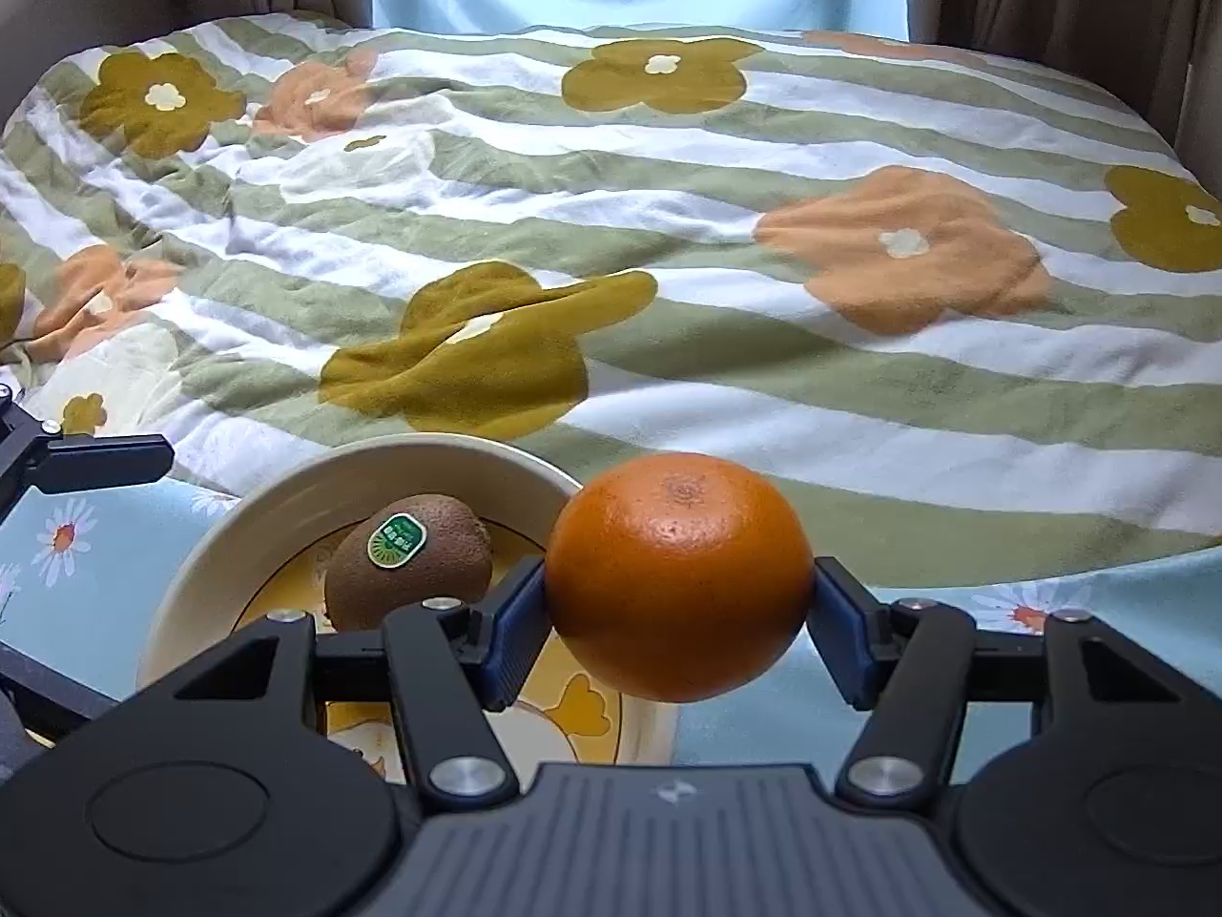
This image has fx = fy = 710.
<question>The orange — how wide is it in reality? (in centimeters)</question>
<answer>4.9</answer>
<question>Estimate the distance from the camera to the flowered duvet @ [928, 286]. (in centimeters)</question>
<answer>60.7</answer>
<question>Give the 3D distance separating the flowered duvet @ [928, 286] and the orange @ [678, 566]. (in centimeters)</question>
<answer>55.6</answer>
<question>Estimate the camera's range to the brown kiwi. (in centimeters)</question>
<answer>22.3</answer>
